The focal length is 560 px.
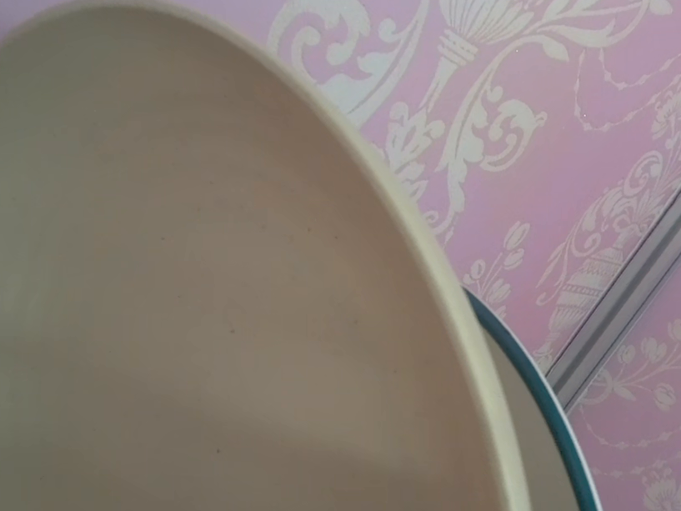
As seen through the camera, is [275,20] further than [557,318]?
No

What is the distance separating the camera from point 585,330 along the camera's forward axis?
525mm

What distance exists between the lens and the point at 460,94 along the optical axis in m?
0.30

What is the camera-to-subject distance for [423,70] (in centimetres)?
28.4

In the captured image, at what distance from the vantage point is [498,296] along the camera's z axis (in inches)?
17.01

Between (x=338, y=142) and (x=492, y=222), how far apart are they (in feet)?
1.00

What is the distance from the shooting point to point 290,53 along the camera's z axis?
25.6 cm

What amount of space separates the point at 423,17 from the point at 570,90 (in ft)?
0.40

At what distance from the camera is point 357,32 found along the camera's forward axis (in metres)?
0.26

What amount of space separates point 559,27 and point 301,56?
0.15 m

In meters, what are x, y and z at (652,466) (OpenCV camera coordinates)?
(0.296, 0.194, 0.486)

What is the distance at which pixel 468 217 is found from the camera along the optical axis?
0.36 meters

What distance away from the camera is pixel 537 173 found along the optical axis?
1.200ft

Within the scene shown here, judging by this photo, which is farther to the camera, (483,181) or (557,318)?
(557,318)

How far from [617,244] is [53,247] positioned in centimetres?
43.7

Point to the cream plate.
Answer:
[169,403]

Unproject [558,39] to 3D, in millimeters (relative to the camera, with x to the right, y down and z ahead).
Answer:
(124, -118, 304)
